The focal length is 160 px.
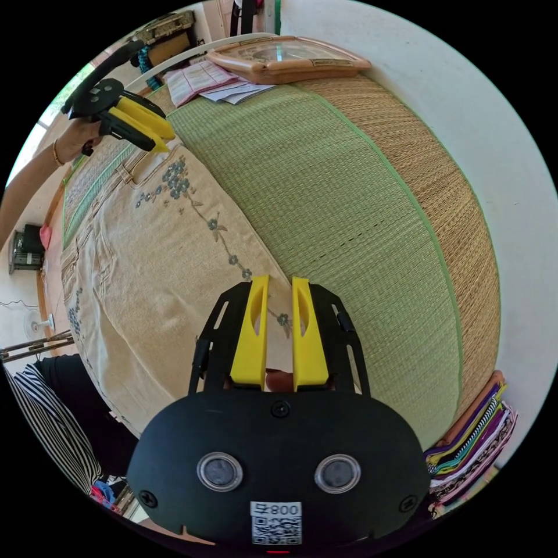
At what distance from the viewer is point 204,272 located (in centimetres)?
15.8

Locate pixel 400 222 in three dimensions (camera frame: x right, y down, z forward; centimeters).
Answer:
(14.2, -7.3, 15.7)

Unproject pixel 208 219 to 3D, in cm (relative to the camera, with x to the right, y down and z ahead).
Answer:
(-7.9, -6.9, 15.6)

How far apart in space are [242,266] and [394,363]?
0.738 ft

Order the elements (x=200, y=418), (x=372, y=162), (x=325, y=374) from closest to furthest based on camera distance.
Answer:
(x=200, y=418), (x=325, y=374), (x=372, y=162)

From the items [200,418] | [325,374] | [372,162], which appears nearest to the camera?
[200,418]

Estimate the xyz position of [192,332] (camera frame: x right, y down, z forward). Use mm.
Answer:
(-102, 55, 162)

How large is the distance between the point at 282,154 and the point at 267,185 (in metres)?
0.048

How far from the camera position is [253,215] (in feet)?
0.525

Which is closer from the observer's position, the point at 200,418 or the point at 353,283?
the point at 200,418

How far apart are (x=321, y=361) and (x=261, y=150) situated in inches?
8.56

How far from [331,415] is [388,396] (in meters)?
0.223

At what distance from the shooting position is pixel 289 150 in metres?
0.155

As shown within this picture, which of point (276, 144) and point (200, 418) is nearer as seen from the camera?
point (200, 418)

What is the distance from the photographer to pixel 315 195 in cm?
15.8

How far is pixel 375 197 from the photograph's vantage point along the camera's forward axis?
6.13 inches

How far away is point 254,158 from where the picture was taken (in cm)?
15.7

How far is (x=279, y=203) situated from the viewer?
159mm

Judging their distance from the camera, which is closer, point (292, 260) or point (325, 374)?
point (325, 374)

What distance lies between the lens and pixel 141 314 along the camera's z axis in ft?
0.529

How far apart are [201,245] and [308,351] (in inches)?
5.87

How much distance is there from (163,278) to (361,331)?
0.237m

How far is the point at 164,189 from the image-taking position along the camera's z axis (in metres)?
0.157
